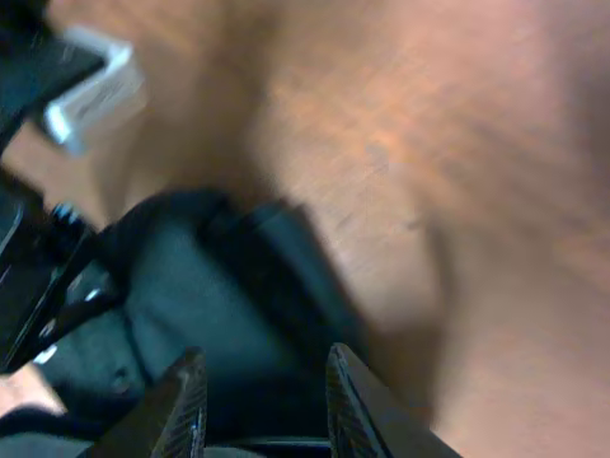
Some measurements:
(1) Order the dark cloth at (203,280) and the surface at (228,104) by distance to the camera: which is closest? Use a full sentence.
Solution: Between the surface at (228,104) and the dark cloth at (203,280), the nearer to the camera turns out to be the dark cloth at (203,280).
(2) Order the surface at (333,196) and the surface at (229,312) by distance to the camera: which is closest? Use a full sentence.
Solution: Between the surface at (229,312) and the surface at (333,196), the nearer to the camera turns out to be the surface at (229,312).
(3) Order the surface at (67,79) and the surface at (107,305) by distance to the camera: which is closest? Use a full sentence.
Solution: Between the surface at (107,305) and the surface at (67,79), the nearer to the camera turns out to be the surface at (67,79).
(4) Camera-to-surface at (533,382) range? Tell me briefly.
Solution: The scene depth at the surface at (533,382) is 21.6 cm.
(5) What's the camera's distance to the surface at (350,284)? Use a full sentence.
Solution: As far as I can tell, the surface at (350,284) is 23.4 cm from the camera.
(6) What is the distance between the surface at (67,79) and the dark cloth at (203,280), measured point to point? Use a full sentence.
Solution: The real-world distance between the surface at (67,79) and the dark cloth at (203,280) is approximately 10.7 cm.
